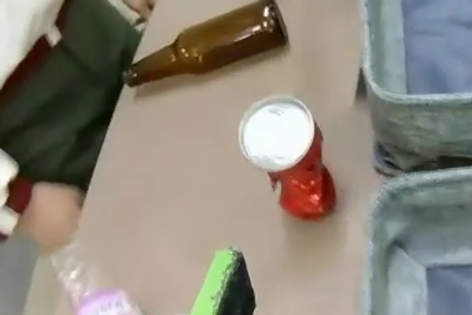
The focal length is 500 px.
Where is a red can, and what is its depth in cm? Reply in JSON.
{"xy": [281, 138], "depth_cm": 32.6}
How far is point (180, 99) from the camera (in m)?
0.545
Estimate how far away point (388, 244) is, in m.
0.347
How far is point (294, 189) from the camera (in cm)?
38.5
